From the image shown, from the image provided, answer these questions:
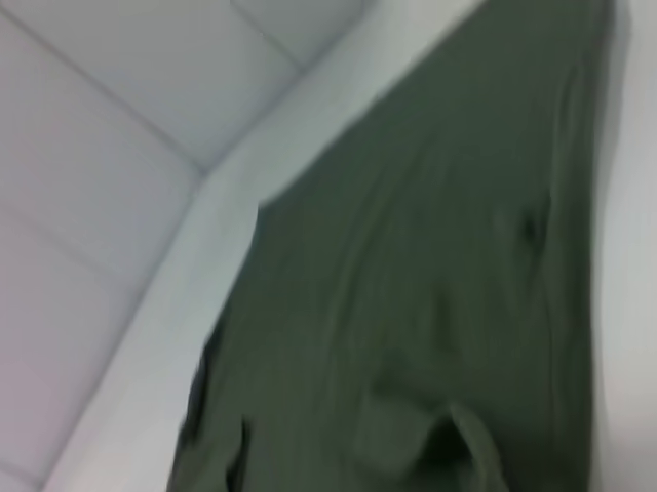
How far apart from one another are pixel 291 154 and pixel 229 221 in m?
0.158

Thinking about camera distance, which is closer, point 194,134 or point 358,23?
point 358,23

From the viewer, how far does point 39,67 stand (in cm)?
129.0

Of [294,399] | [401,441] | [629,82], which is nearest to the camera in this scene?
[401,441]

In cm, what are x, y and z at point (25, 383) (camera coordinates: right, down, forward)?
(-50.5, 22.1, 102.8)

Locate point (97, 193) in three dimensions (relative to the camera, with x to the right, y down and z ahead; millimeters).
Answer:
(-482, -114, 1273)

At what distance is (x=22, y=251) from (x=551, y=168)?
100.4 centimetres

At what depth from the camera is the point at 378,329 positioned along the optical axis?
43.3 cm

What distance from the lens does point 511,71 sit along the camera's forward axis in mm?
513

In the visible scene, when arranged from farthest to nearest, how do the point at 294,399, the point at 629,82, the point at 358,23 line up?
the point at 358,23 → the point at 294,399 → the point at 629,82

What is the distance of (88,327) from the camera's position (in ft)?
3.758

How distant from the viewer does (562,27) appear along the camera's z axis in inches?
19.18

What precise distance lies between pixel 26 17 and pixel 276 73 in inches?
20.84

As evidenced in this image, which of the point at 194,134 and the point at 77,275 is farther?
the point at 194,134

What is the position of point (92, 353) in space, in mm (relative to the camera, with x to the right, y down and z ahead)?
(-434, 188, 1130)

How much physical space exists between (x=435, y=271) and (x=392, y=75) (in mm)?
412

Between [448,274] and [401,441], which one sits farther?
[448,274]

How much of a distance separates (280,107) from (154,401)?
0.654 meters

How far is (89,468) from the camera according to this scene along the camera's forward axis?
0.812 m

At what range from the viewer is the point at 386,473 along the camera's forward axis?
0.333 m

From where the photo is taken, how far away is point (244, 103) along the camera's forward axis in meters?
1.331

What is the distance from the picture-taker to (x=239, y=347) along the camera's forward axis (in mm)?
630

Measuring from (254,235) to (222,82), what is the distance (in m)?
0.580
